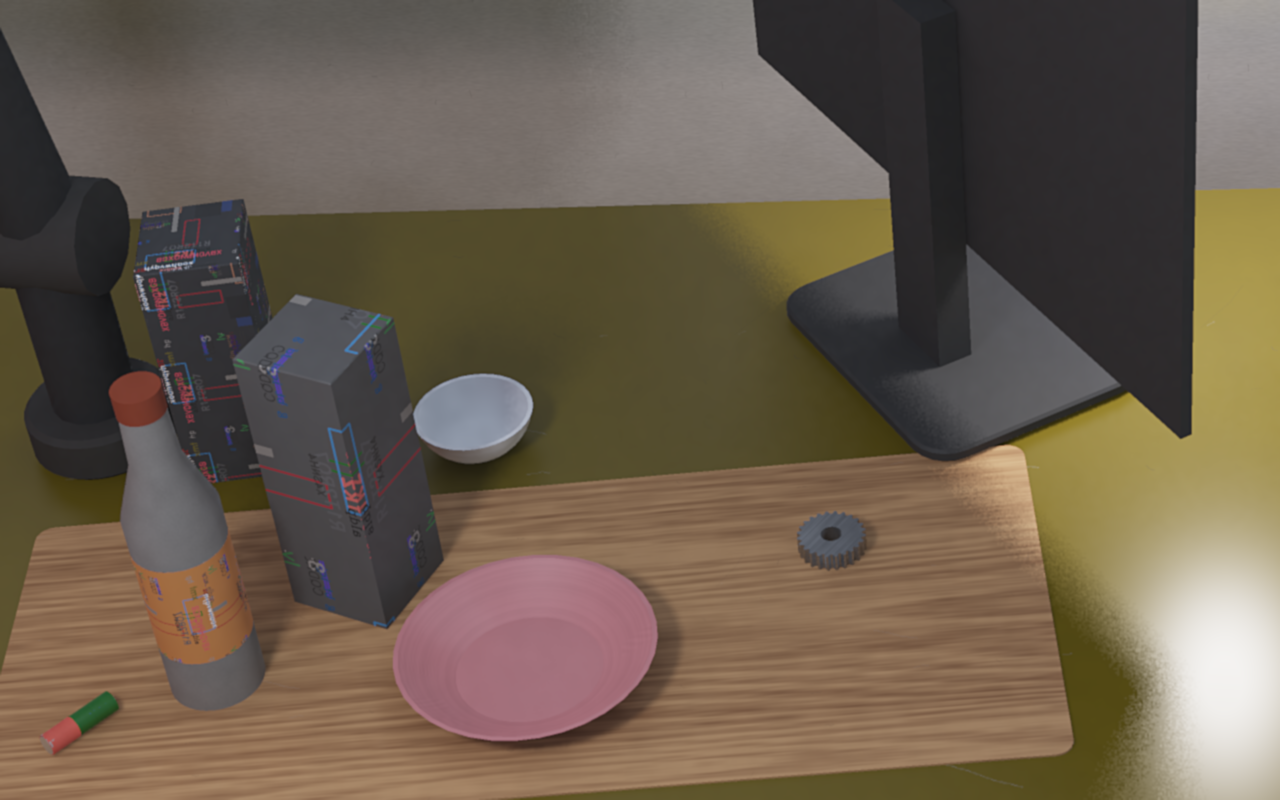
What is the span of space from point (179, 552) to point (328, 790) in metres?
0.166

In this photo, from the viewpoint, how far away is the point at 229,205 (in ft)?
5.967

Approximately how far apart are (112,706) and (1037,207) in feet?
2.127

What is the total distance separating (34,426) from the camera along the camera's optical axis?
1890 millimetres

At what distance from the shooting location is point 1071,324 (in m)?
1.721

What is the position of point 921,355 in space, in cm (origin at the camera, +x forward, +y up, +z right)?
(188.0, 3.0, 19.2)

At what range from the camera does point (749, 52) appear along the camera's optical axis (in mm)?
2141

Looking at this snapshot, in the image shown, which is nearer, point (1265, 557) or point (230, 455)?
point (1265, 557)

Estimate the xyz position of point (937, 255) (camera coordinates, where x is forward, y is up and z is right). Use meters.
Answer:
(1.811, 0.095, 0.195)

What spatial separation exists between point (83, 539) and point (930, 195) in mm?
606

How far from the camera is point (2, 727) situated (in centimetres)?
170.8

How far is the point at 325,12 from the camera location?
2.162 m

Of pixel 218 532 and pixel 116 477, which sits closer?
pixel 218 532

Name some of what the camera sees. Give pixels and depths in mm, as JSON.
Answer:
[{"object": "bowl", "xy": [473, 417], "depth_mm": 1891}, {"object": "box", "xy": [340, 458], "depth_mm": 1654}]

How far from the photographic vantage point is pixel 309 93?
2212 millimetres

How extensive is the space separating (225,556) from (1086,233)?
55.1 centimetres

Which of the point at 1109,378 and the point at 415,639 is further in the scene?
the point at 1109,378

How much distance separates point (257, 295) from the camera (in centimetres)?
183.1
